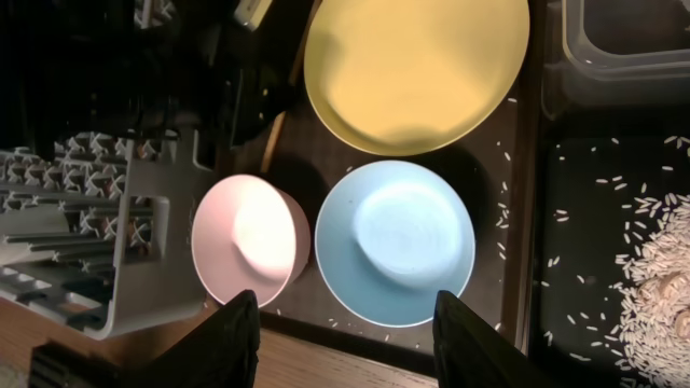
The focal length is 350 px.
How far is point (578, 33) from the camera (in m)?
0.177
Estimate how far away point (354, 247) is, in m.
0.301
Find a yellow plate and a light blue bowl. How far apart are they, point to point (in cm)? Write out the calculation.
Yellow plate: at (413, 60), depth ≈ 29.8 cm
Light blue bowl: at (394, 240), depth ≈ 29.5 cm
Difference in the image plane ≈ 15.4 cm
Depth difference = 29.8 - 29.5 = 0.3 cm
Total distance = sqrt(difference in the image plane^2 + depth difference^2) = sqrt(15.4^2 + 0.3^2) = 15.4 cm
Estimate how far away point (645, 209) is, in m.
0.228
